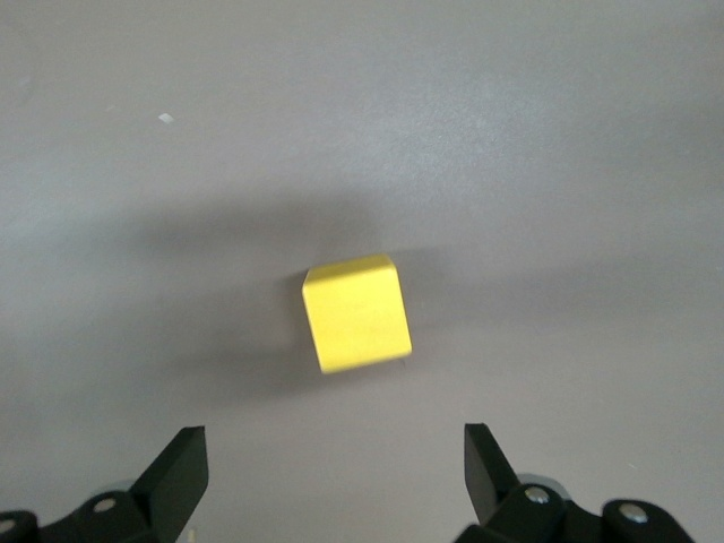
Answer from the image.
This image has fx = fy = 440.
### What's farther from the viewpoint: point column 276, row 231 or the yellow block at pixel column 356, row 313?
point column 276, row 231

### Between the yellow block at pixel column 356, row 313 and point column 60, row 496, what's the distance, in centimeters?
about 24.9 cm

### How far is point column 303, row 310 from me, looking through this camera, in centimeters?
about 27.6 cm

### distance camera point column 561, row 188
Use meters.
about 0.269 m

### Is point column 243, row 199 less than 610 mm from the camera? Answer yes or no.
yes

